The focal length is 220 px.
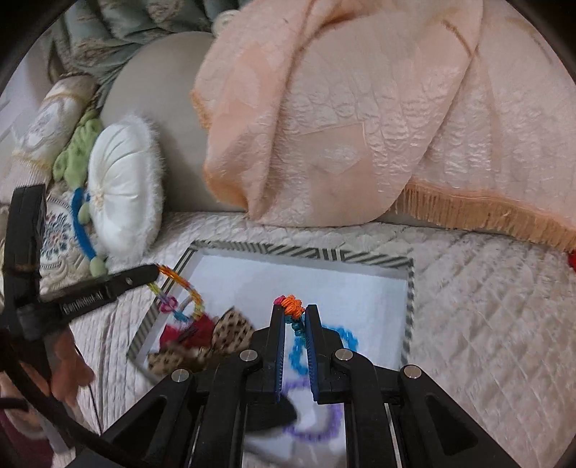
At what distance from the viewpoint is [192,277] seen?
1.127ft

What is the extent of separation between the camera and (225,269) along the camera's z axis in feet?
1.08

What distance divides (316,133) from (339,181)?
0.07 m

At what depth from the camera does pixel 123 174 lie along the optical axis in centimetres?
35.1

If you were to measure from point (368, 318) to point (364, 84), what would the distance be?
25.5 cm

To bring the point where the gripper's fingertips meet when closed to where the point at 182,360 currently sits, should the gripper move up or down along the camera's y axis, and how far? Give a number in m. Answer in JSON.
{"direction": "down", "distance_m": 0.080}

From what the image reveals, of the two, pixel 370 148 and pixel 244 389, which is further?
pixel 370 148

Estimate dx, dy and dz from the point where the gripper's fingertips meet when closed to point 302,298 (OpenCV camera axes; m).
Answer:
(0.014, 0.014, 0.128)

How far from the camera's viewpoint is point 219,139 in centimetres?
28.0

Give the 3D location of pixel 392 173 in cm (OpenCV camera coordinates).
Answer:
(11.3, -9.0, 21.3)

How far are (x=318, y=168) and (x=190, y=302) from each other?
0.27 m

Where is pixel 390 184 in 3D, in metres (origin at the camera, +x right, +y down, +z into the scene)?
(0.114, -0.081, 0.224)

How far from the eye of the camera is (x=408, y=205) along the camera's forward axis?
0.803 ft

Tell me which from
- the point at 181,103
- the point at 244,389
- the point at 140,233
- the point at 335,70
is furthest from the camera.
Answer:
the point at 140,233

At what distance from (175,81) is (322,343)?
50.6 cm

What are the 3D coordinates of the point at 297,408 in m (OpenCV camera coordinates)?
(0.008, 0.146, 0.176)

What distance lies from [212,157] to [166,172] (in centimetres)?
25.8

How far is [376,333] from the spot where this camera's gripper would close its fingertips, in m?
0.12

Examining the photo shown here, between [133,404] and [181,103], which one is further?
[181,103]

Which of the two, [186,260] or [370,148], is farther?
[186,260]

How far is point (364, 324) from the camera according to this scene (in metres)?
0.21

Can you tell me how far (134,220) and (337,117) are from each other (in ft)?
1.43

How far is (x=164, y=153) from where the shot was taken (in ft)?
1.40

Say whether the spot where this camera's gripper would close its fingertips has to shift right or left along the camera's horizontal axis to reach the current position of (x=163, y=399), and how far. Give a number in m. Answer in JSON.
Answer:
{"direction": "left", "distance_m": 0.039}

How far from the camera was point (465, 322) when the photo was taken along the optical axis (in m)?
0.17

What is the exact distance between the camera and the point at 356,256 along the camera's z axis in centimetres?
23.9

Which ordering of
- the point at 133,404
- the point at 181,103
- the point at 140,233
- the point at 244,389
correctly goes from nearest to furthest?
the point at 244,389 < the point at 133,404 < the point at 181,103 < the point at 140,233
